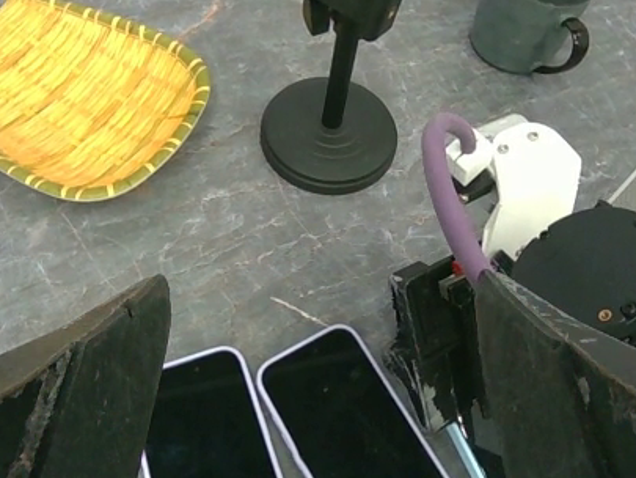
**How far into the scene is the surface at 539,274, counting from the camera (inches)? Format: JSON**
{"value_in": 8.6}

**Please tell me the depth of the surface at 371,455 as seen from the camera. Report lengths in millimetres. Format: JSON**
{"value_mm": 381}

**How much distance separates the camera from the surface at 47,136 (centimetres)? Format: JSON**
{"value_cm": 46.9}

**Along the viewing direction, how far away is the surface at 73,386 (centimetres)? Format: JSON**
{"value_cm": 9.5}

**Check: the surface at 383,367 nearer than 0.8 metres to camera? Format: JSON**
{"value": true}

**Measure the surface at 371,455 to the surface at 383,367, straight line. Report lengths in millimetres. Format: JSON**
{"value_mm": 60}

